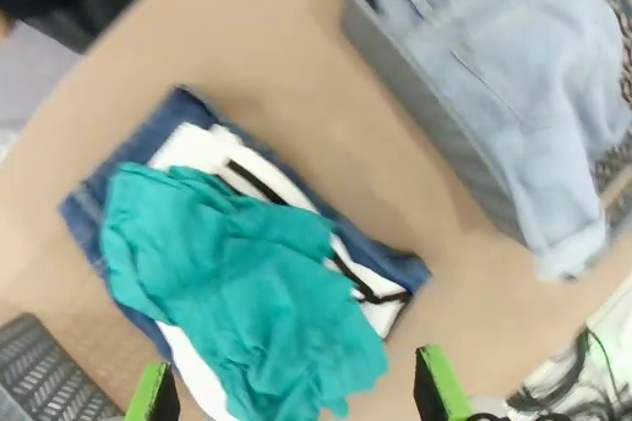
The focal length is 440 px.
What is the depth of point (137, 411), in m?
0.109
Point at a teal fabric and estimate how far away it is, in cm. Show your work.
Position in the image: (223, 266)
Opposite edges: (129, 164), (352, 393)
Apparent size = √((352 − 129)² + (393 − 164)²) = 320 px
Actual size ≈ 27.9 cm
Distance from the camera = focal length × actual size ÷ apparent size = 440 × 27.9 ÷ 320 = 38.4 cm
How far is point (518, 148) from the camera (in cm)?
30.0
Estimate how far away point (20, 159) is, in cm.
41.2
